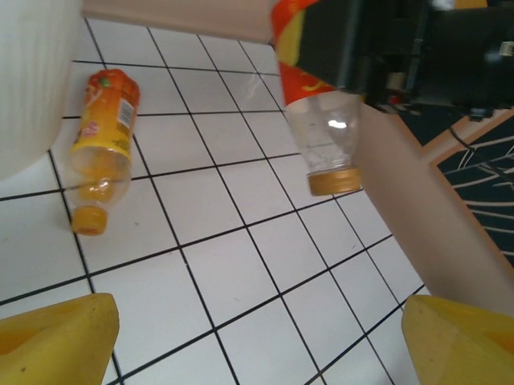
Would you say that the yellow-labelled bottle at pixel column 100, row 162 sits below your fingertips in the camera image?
No
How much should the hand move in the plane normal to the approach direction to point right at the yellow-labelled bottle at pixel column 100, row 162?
Left by 6.3 in and down by 1.7 in
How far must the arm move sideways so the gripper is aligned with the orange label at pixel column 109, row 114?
Left by 6.4 in
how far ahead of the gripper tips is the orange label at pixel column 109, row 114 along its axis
10.9 in
